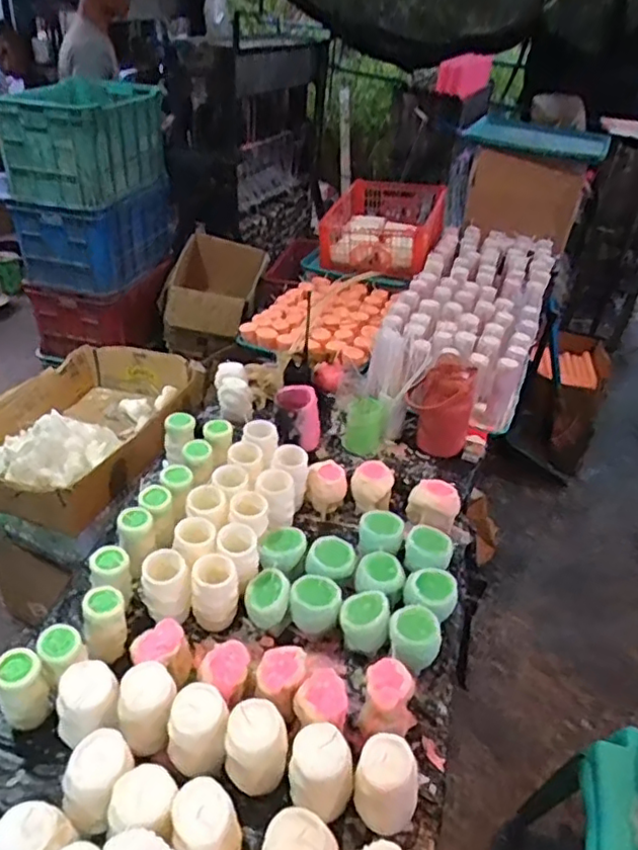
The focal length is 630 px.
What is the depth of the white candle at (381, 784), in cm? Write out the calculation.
Opposite edges: (389, 733), (383, 836)
Actual size ≈ 11.1 cm
Apparent size = √((389 - 383)² + (836 - 733)²) = 103 px
Depth = focal length · actual size / apparent size = 630 · 11.1 / 103 = 67.9 cm
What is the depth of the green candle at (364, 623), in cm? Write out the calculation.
Opposite edges: (369, 590), (369, 657)
Actual size ≈ 9.3 cm
Apparent size = 657 - 590 = 67 px
Depth = focal length · actual size / apparent size = 630 · 9.3 / 67 = 87.4 cm
